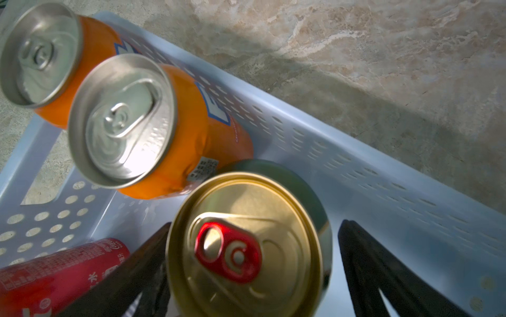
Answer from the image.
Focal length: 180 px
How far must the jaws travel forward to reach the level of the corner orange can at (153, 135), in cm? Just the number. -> 1.0
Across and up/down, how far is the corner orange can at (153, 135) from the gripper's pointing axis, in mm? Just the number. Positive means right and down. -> (-45, -61)
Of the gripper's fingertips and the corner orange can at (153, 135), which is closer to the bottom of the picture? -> the gripper's fingertips
